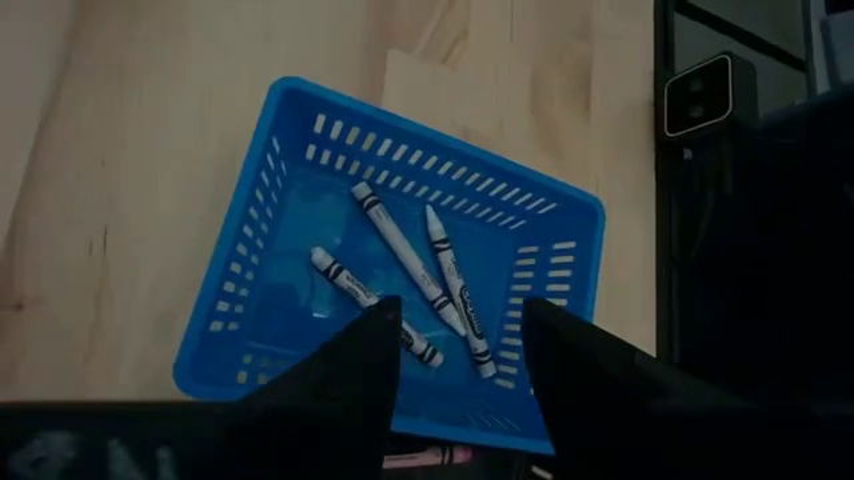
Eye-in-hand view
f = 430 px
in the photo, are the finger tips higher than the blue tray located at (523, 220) No.
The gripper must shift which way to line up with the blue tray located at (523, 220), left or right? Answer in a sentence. Horizontally, the blue tray is offset from the gripper to the right.
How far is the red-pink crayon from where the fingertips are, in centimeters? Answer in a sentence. The gap from the gripper tips to the red-pink crayon is around 12.9 centimetres.
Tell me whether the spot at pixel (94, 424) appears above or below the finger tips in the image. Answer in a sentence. In the image, the spot at pixel (94, 424) is below the finger tips.
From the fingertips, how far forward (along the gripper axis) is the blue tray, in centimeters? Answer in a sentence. Looking down the gripper's axis, the fingertips are behind the blue tray by 11.9 centimetres.
